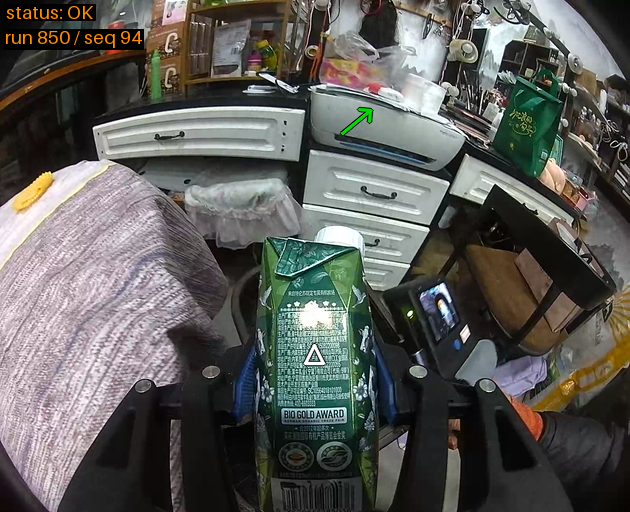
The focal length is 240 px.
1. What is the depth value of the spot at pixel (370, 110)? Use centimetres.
Roughly 47.3 cm.
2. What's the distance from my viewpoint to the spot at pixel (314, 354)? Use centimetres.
8.1 cm, roughly.
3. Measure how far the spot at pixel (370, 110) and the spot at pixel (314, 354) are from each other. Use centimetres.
About 56.8 cm.
